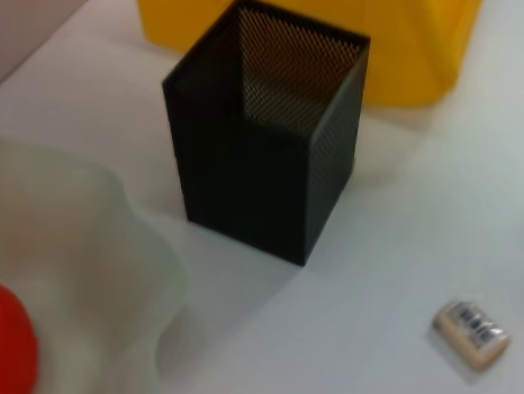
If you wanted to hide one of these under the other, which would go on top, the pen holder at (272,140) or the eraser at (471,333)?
the pen holder
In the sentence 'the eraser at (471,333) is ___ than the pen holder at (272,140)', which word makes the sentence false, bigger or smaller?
bigger
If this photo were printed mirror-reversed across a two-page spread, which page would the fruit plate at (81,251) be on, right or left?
right
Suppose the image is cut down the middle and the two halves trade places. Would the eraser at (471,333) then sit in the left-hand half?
yes
